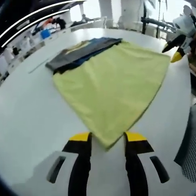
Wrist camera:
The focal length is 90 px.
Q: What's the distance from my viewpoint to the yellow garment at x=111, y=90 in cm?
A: 16
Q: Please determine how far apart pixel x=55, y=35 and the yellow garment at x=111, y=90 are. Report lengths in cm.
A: 237
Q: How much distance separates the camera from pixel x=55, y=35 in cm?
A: 156
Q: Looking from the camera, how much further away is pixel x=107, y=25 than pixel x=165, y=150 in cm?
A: 234
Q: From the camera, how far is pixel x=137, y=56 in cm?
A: 23
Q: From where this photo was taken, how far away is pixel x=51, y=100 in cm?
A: 18
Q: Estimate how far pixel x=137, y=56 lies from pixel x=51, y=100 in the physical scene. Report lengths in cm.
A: 27
